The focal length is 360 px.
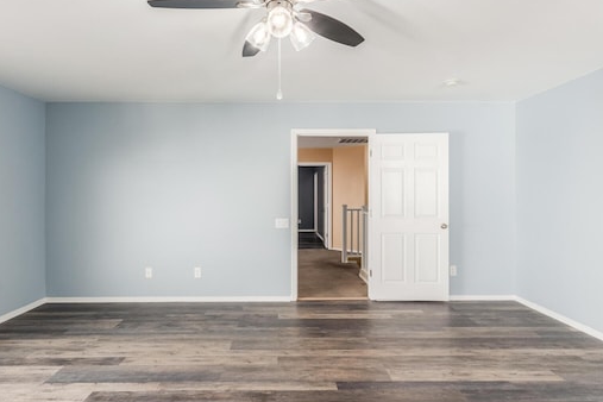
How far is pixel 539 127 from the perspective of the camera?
4212 mm

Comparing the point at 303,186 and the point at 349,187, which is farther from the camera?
the point at 303,186

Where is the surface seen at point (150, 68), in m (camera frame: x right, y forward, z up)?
(-1.38, 3.15, 1.21)

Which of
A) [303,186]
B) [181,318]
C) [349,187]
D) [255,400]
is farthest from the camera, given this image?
[303,186]

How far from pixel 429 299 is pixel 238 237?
2.48m

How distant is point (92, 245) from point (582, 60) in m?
5.40

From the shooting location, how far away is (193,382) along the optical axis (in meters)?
2.55

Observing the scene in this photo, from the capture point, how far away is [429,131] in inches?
180

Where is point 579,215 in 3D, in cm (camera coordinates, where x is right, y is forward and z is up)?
(273, 372, -14)

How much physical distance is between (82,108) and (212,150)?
1694mm

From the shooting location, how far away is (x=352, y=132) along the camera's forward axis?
453 cm

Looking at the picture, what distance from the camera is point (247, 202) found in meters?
4.46

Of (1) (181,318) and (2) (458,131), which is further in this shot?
(2) (458,131)

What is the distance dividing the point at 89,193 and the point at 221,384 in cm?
305

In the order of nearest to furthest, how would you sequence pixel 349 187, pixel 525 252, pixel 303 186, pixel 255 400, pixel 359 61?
pixel 255 400, pixel 359 61, pixel 525 252, pixel 349 187, pixel 303 186

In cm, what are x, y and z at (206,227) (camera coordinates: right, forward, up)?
(-119, 442, -33)

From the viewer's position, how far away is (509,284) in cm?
467

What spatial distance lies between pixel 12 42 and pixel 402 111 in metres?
3.99

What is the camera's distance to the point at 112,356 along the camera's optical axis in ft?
9.59

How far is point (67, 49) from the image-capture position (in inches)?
106

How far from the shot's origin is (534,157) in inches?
169

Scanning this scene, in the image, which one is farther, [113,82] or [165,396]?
[113,82]

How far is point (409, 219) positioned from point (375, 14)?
9.13ft
